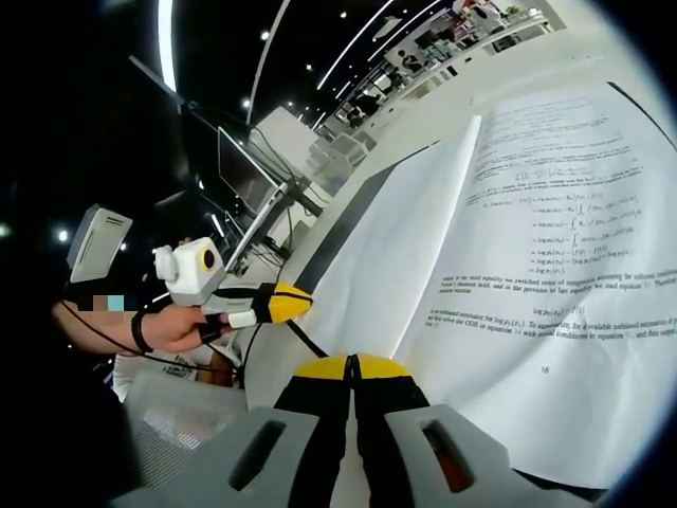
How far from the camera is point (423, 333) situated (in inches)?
4.08

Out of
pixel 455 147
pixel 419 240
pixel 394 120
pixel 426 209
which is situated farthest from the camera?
pixel 394 120

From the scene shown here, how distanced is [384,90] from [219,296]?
5.323 metres

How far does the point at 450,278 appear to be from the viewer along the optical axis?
112 millimetres

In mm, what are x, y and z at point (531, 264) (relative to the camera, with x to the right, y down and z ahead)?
(82, 2, 74)

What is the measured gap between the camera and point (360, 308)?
16.5 cm

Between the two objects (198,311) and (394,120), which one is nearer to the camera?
(198,311)

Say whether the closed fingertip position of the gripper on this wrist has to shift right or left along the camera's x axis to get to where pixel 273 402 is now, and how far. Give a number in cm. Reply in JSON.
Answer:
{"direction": "left", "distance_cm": 7.8}

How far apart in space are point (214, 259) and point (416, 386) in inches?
10.10

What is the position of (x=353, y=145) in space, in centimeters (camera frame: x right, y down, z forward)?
(10.0, -162.7, 292.6)

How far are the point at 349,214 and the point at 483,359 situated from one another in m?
0.341

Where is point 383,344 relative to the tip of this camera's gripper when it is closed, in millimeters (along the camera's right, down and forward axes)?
(17, -12, -4)

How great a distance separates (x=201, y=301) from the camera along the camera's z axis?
21.2 centimetres

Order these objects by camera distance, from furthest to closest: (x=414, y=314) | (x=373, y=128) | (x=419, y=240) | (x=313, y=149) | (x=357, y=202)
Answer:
(x=313, y=149), (x=373, y=128), (x=357, y=202), (x=419, y=240), (x=414, y=314)

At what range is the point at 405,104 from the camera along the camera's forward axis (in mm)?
2018

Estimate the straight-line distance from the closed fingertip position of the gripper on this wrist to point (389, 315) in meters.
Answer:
0.036

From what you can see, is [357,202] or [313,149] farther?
[313,149]

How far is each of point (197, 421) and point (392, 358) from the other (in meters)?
0.271

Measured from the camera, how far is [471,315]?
87 millimetres

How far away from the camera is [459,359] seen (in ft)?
0.257

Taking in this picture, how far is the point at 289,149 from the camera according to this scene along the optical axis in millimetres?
3958

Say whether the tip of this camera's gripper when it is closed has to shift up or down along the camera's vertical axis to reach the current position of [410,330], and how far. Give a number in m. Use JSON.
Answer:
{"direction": "up", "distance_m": 0.023}

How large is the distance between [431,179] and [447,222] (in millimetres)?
89

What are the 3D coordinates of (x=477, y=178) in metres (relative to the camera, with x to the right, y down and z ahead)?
(0.100, -0.061, 0.141)

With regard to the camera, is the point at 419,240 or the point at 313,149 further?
the point at 313,149

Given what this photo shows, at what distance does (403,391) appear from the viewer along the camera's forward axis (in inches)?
2.72

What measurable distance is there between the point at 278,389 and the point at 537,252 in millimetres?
237
